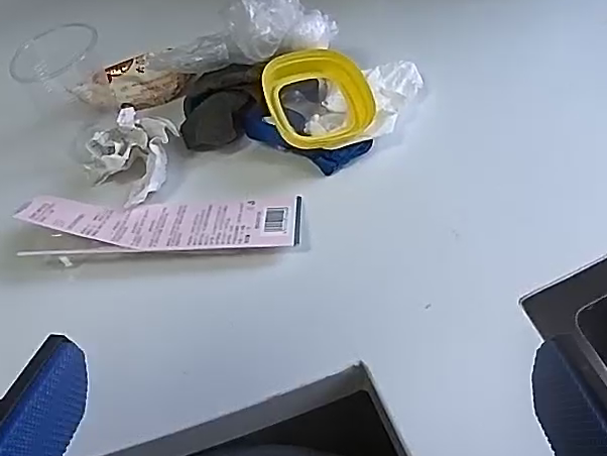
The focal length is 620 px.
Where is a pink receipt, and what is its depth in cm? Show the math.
Pixel: (225, 225)
Edges: (31, 223), (299, 223)
Size in the image = 299 − 31 = 268 px
Actual size ≈ 17.3 cm
Depth = focal length × actual size ÷ size in the image = 620 × 17.3 ÷ 268 = 40.0 cm
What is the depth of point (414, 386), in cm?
30.9
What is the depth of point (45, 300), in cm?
37.8
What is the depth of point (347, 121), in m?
0.417
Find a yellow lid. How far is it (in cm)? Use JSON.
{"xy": [309, 66], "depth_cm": 41.9}
